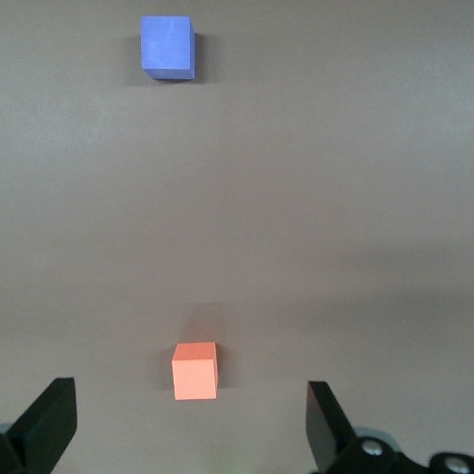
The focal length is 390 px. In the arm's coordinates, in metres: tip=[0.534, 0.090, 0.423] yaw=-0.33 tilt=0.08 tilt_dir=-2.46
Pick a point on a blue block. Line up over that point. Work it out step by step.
Blue block: at (167, 36)
Where the gripper would land: (222, 233)
Error right in the image ≈ -0.062 m
Error up in the image ≈ 0.255 m
Image right, in the arm's axes = (cos(yaw), sin(yaw)) = (cos(-0.33), sin(-0.33)) = (0.946, -0.324)
Image up, in the arm's axes = (-sin(yaw), cos(yaw)) = (0.324, 0.946)
Move = error right * image right + error up * image up = -0.062 * (0.946, -0.324) + 0.255 * (0.324, 0.946) = (0.024, 0.261) m
New position = tip + move = (0.534, 0.090) + (0.024, 0.261) = (0.558, 0.351) m
Distance to move = sqrt(0.024^2 + 0.261^2) = 0.262 m
Already lined up (within 0.02 m)? 0.262 >= 0.02, so no
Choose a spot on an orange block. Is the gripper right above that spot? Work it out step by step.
Orange block: at (194, 362)
Where the gripper would land: (222, 233)
Error right in the image ≈ -0.041 m
Error up in the image ≈ -0.180 m
Image right, in the arm's axes = (cos(yaw), sin(yaw)) = (cos(-0.33), sin(-0.33)) = (0.946, -0.324)
Image up, in the arm's axes = (-sin(yaw), cos(yaw)) = (0.324, 0.946)
Move = error right * image right + error up * image up = -0.041 * (0.946, -0.324) + (-0.180) * (0.324, 0.946) = (-0.097, -0.157) m
New position = tip + move = (0.534, 0.090) + (-0.097, -0.157) = (0.437, -0.067) m
Distance to move = sqrt((-0.097)^2 + (-0.157)^2) = 0.185 m
Lined up (within 0.02 m)? 0.185 >= 0.02, so no
